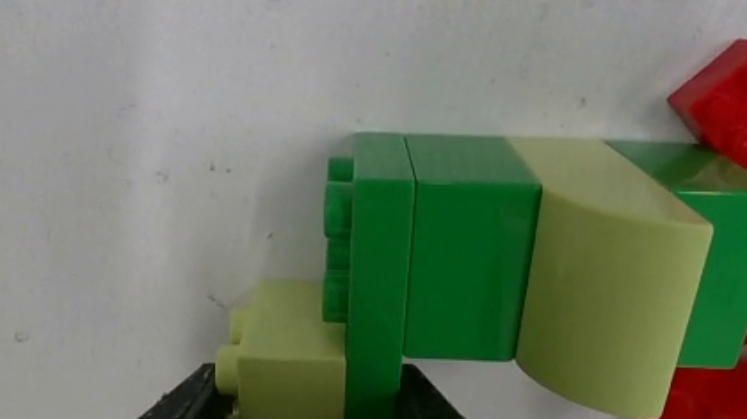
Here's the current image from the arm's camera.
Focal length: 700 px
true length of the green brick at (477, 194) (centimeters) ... 4
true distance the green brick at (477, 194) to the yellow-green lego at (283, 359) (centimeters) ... 4
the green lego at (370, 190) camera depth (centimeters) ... 11
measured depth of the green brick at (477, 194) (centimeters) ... 11
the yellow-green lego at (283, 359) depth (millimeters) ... 120
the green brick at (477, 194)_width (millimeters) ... 19
